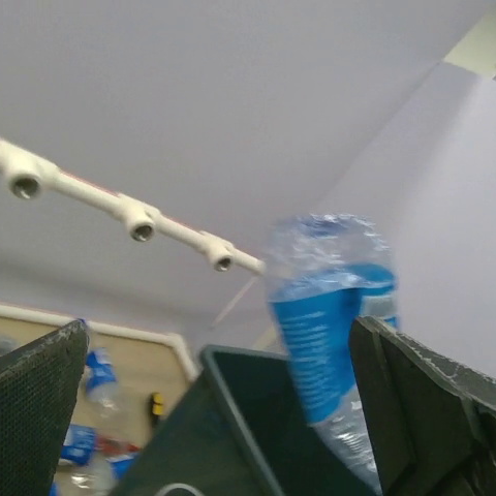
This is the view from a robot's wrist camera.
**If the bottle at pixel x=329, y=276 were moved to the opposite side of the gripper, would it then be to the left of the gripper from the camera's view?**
yes

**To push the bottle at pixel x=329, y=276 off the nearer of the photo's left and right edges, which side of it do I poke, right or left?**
left

